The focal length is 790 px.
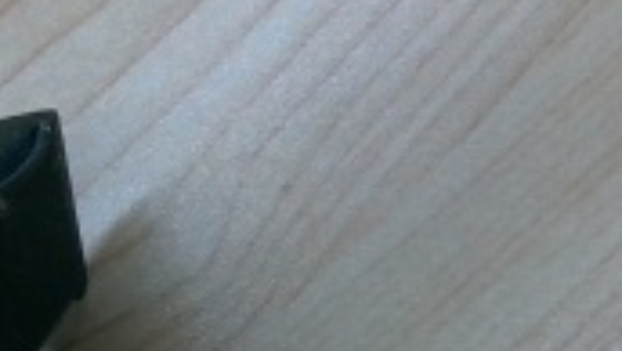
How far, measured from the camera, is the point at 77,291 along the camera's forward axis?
9.6cm

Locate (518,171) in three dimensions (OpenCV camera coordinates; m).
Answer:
(0.027, 0.000, 0.099)

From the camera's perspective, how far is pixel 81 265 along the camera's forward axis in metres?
0.097

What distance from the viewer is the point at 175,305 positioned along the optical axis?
0.097 meters

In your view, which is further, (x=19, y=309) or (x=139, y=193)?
(x=139, y=193)

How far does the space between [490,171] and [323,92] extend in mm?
25

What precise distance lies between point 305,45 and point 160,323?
4.1cm

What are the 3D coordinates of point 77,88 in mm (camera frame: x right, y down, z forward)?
(-31, -12, 110)

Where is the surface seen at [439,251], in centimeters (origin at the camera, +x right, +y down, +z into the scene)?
(1.6, 0.9, 9.6)

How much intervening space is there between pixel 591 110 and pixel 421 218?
2.7 cm

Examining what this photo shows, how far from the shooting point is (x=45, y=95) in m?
0.110

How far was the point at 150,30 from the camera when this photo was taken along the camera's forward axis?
11.2cm

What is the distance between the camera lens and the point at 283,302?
0.096 meters

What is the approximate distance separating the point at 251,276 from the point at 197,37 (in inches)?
1.38

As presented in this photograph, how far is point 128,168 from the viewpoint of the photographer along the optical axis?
10.5 cm

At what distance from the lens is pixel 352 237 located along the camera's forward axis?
9.8 centimetres

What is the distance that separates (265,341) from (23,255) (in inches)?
1.18

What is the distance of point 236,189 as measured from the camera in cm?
10.2

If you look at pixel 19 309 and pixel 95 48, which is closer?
pixel 19 309
